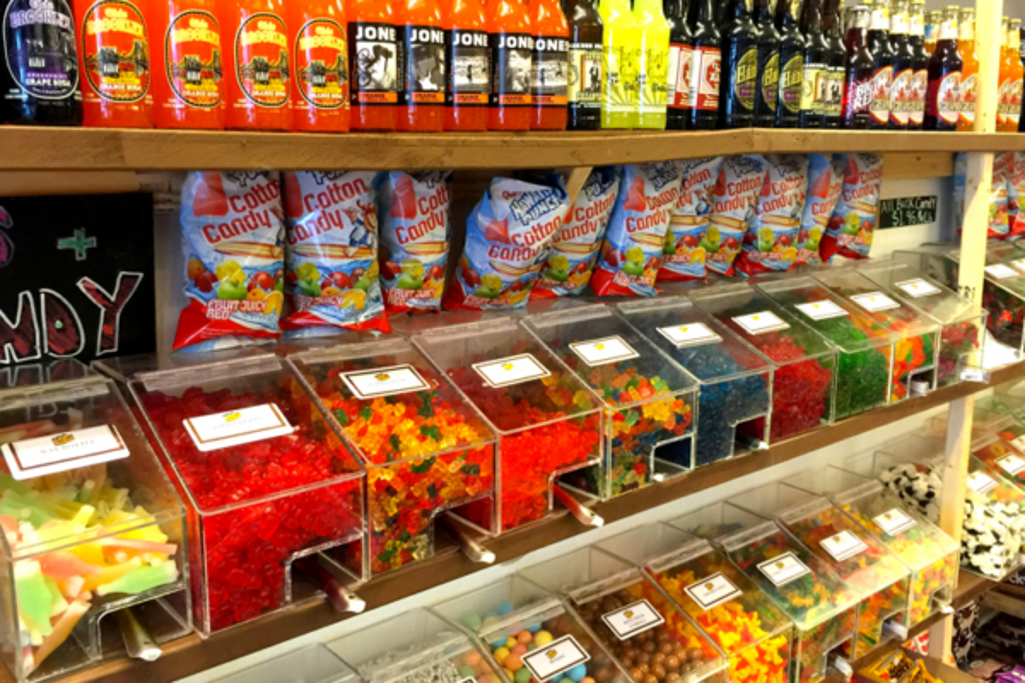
Distance of the bottle label at pixel column 195, row 58 from the lens?
A: 15.0 feet B: 6.4 feet C: 4.1 feet D: 9.8 feet
Answer: C
Measure the straight-line distance from the candy label card at pixel column 236, row 427 to the price tag at pixel column 385, row 381.
A: 0.2 feet B: 1.3 feet C: 0.7 feet D: 0.3 feet
Answer: C
From where this photo was taken, how far away is the clear acrylic candy bin at pixel column 251, row 482?
A: 6.0 feet B: 4.3 feet
Answer: B
Tell me how far into the scene the plastic candy bag at pixel column 231, row 258 sits, measured from the camera.
A: 3.4 feet B: 4.9 feet
Answer: B
Could you estimate how far the price tag at pixel column 385, row 381 is from the camera?
A: 14.9 feet B: 8.6 feet C: 25.6 feet D: 5.0 feet
Answer: D
Give me the depth of the candy label card at pixel column 236, row 427.
A: 4.5 feet B: 1.0 feet C: 0.5 feet D: 2.1 feet
Answer: A
